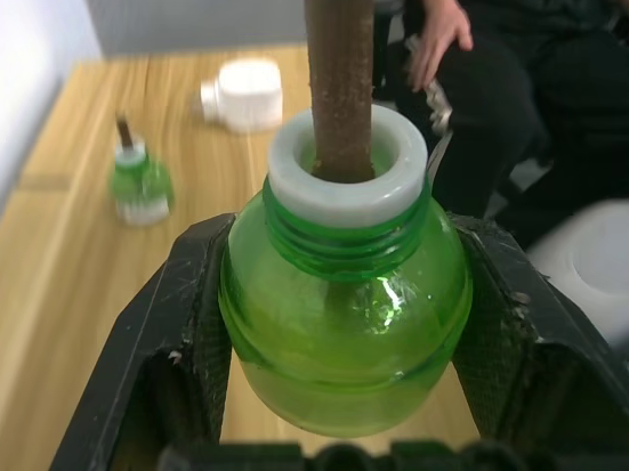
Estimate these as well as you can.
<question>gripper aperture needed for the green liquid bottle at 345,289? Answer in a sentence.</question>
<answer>I'd say 0.040 m.</answer>
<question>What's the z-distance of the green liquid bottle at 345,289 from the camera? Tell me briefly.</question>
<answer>Looks like 0.063 m.</answer>
